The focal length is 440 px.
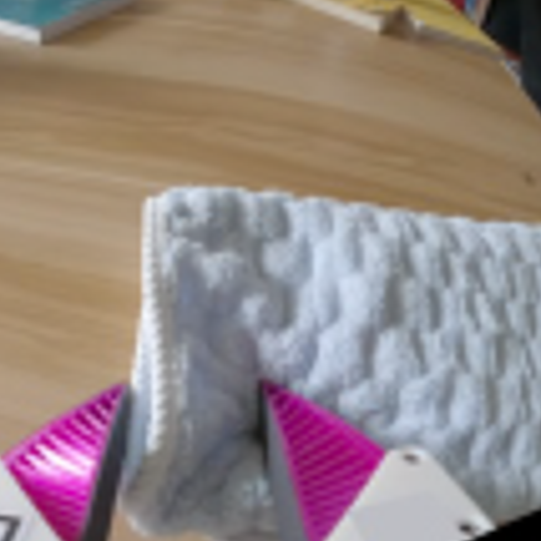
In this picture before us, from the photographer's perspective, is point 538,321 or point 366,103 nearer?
point 538,321

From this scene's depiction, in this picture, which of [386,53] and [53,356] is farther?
[386,53]

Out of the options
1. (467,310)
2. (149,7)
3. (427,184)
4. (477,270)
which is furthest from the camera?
(149,7)

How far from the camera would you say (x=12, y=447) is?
0.544 ft

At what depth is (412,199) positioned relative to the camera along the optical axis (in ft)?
1.068

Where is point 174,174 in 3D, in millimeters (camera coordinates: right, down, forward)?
(-65, -66, 293)

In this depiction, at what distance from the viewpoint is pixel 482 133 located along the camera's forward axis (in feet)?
1.386

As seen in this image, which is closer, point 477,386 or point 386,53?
point 477,386

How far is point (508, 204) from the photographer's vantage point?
35.4cm

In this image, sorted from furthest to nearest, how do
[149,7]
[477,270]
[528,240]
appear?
[149,7]
[528,240]
[477,270]

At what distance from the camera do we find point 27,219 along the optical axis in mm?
244

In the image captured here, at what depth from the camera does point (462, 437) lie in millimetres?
175

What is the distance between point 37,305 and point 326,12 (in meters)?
0.558

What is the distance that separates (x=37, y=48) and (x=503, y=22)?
2.045m

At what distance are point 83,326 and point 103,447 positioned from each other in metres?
0.115

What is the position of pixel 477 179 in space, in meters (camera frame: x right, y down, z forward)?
(0.192, -0.075, 0.365)

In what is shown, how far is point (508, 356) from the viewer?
0.207m

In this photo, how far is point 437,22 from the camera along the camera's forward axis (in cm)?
60.8

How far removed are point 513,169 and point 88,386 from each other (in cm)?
42.1

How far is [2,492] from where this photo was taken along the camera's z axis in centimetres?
8.0

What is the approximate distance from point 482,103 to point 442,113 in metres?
0.101

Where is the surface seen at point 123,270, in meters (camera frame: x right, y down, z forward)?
(-0.081, 0.001, 0.238)

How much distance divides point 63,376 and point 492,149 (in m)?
0.434
